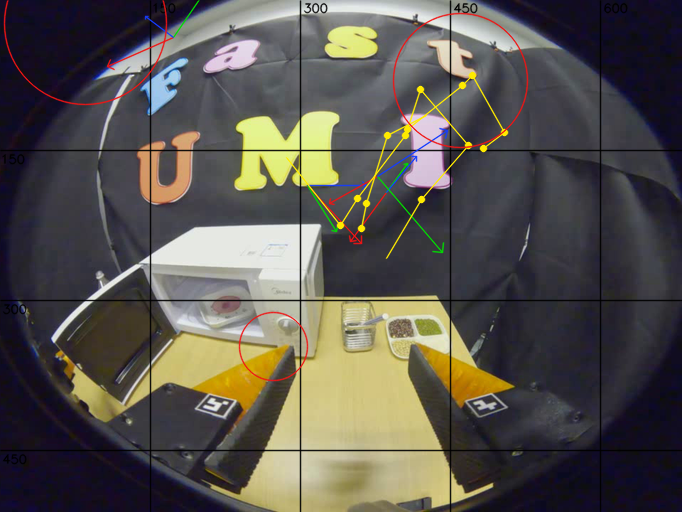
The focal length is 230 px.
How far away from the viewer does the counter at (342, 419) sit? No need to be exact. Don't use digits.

thirty-two centimetres

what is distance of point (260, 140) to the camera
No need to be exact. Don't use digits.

sixty-three centimetres

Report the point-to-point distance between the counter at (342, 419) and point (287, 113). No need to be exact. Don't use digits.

ninety-five centimetres

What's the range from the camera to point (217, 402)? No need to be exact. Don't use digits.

six centimetres

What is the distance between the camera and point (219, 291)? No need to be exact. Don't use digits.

fifty-nine centimetres

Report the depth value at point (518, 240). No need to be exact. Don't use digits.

seventy-two centimetres

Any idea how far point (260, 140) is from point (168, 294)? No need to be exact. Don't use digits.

sixty centimetres

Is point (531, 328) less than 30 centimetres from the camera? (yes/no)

no

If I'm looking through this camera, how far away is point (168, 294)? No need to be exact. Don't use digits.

forty-six centimetres

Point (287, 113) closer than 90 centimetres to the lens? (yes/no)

yes

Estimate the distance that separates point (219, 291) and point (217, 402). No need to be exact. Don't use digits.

sixty-one centimetres

